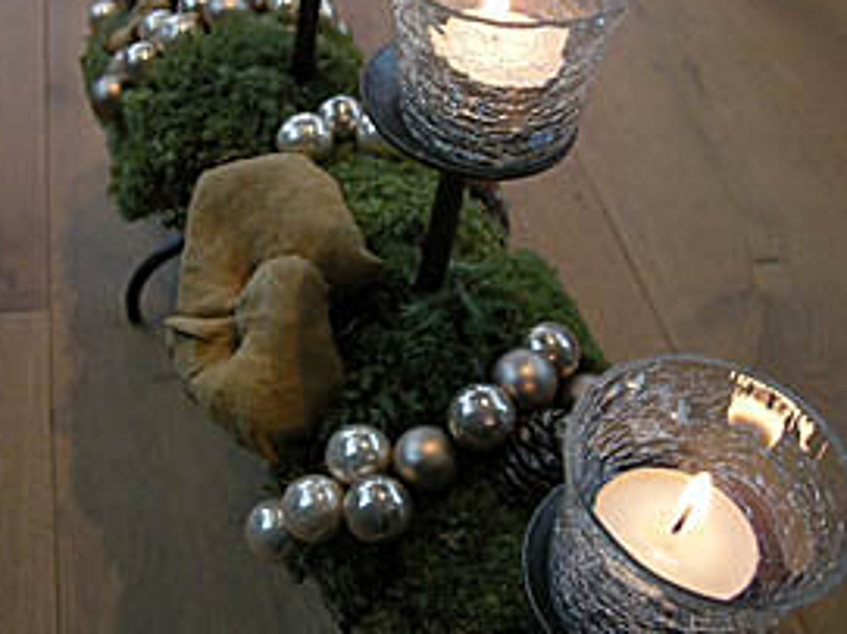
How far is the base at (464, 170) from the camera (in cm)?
38.3
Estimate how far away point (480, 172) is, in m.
0.35
